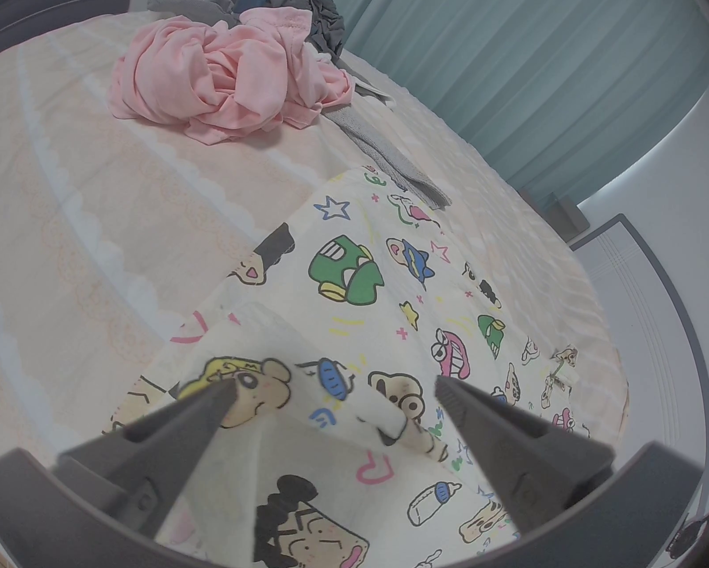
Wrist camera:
**Does the camera see the surface at (477, 89) from a shorter distance than the surface at (404, 388)? Write 1 for yes and 0 for no.**
0

**Are the camera and the surface at (233, 245) separated by more than 90 mm? Write 1 for yes and 0 for no.**
1

**How far into the scene is the surface at (365, 460), counting from the camera (millimeters)? Just the number.**
97

**What is the distance between the camera and the surface at (182, 160) (millimeters)? Just the number.**
129

**Estimate how far the surface at (365, 460) lies from the surface at (404, 388) in the physical scene. Use millimeters. Just the number.**
45

**camera to the surface at (238, 244) distance pls
Use millimeters. Just the number.**
128

**Is the gap between the camera and the surface at (354, 175) smaller than 240 mm? Write 1 for yes and 0 for no.**
1

**Checking: how far is the surface at (233, 245) from the surface at (354, 175) (millimeters)? Just the number.**
121

